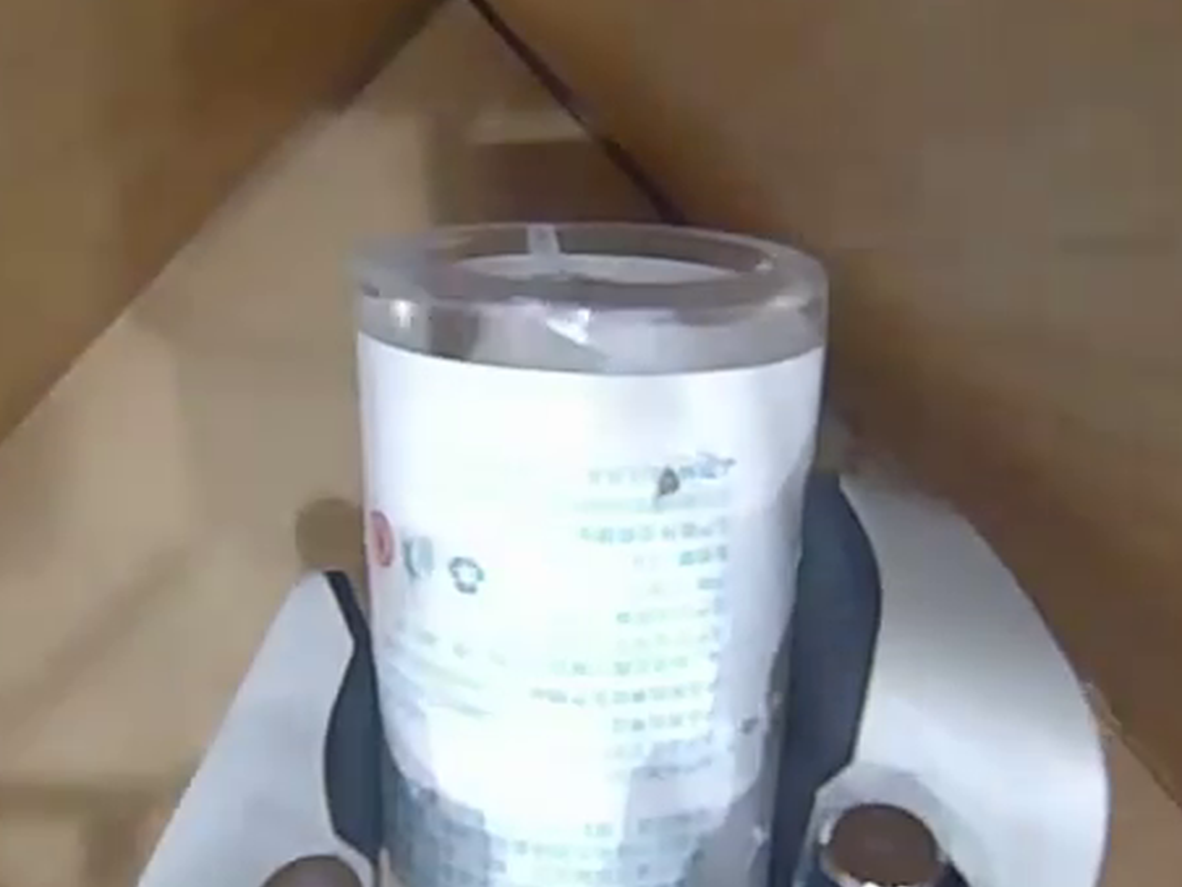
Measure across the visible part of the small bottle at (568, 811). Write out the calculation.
Actual span ≈ 3.3 cm
Edge pixels: (388, 811), (767, 811)
Span in the image = 767 - 388 = 379 px
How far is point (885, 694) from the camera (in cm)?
9.6
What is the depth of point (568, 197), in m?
0.17
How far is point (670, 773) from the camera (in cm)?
10.4
